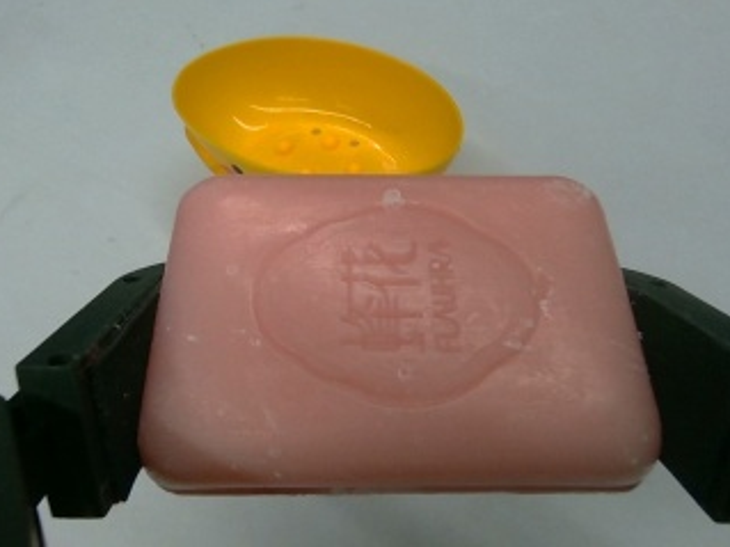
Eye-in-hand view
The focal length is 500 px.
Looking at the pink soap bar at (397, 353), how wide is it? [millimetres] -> approximately 51 mm
